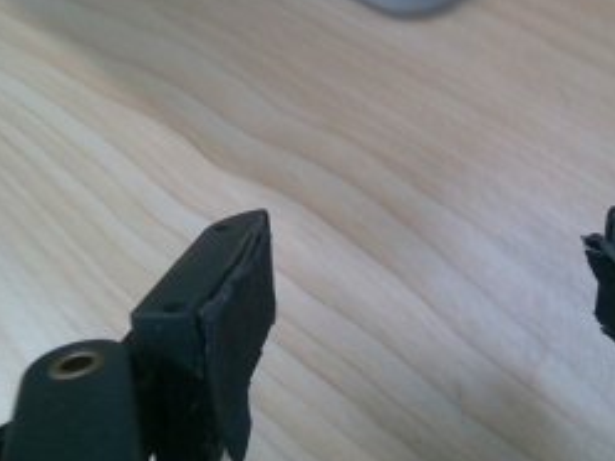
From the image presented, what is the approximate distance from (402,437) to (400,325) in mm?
26

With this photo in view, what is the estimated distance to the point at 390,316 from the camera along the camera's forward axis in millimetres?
136

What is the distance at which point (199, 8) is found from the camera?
206 millimetres

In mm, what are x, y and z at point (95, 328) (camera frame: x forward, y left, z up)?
(149, 53, -25)

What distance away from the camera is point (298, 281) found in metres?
0.145

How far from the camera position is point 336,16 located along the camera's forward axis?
0.635ft

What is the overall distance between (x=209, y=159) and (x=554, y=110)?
4.25 inches

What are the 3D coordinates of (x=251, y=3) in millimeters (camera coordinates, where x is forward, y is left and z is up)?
(204, 20, 85)

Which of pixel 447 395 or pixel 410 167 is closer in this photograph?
pixel 447 395

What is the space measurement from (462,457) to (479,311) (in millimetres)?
35

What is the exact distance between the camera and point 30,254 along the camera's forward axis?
6.43 inches

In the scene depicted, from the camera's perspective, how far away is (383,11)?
0.191 m

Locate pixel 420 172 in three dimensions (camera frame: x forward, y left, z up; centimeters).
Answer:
(15.5, -3.3, 1.7)

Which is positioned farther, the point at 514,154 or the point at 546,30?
the point at 546,30

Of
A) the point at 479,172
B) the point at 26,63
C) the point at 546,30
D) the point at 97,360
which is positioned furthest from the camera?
the point at 26,63

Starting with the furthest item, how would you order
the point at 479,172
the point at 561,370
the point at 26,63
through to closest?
the point at 26,63 → the point at 479,172 → the point at 561,370

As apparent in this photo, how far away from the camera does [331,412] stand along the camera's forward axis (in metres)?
0.127

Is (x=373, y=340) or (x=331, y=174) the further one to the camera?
(x=331, y=174)

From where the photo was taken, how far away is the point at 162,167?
0.171 meters

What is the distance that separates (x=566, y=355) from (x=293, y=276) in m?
0.072

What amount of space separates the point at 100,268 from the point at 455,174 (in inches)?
4.02

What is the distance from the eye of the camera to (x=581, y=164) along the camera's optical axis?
147 mm

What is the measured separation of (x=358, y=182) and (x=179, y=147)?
0.189 feet
